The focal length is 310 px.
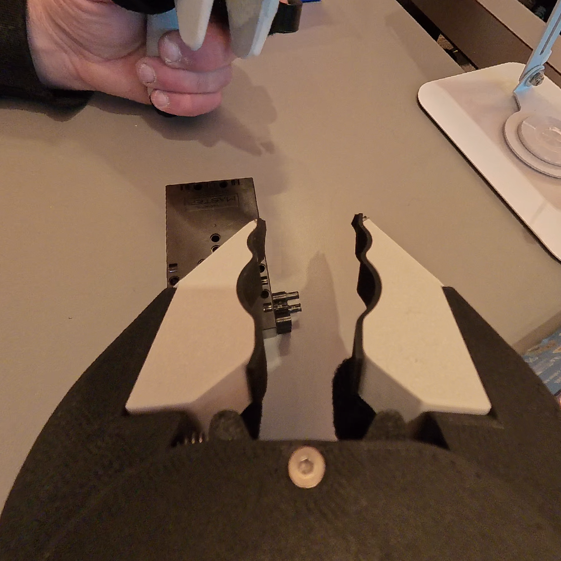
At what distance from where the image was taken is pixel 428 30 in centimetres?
34.3

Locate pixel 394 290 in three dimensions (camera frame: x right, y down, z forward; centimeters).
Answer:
(3.4, 0.2, 8.9)

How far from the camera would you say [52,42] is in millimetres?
219

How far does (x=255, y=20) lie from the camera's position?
0.156 metres

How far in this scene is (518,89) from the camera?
0.906 feet

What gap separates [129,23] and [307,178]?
15.4cm

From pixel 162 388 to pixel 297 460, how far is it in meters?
0.032

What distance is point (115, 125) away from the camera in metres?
0.258

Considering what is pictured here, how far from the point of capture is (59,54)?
0.738ft

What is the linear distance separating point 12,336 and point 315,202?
20.2 cm

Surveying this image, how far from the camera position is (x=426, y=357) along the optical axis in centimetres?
7.1

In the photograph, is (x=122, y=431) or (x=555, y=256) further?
(x=555, y=256)

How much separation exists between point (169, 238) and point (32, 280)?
0.291 feet

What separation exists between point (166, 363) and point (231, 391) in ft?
0.053

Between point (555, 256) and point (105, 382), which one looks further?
point (555, 256)

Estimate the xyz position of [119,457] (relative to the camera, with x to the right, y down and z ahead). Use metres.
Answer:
(-0.027, 0.030, 0.060)

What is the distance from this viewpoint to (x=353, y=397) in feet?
0.601

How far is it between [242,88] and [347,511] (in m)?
0.317

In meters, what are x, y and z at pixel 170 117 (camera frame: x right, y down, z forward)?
(-0.090, -0.140, 0.263)

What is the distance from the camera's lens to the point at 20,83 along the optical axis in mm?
242
